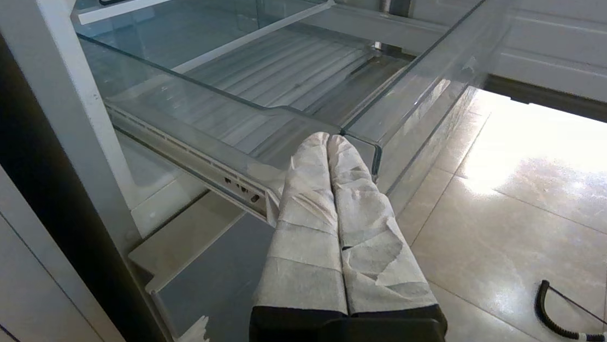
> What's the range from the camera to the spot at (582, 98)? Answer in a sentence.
The z-distance from the camera to the spot at (582, 98) is 523 millimetres.
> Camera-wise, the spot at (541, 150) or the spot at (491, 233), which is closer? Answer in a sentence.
Between the spot at (541, 150) and the spot at (491, 233), the one closer to the camera is the spot at (491, 233).
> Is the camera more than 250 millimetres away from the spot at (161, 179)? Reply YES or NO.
YES.
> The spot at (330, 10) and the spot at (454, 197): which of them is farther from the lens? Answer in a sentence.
Out of the spot at (330, 10) and the spot at (454, 197), the one further from the camera is the spot at (454, 197).
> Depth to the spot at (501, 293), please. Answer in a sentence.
The camera is separated from the spot at (501, 293) by 1164 millimetres.
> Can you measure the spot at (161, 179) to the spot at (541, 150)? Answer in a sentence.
As the crow flies, the spot at (161, 179) to the spot at (541, 150) is 1691 millimetres.
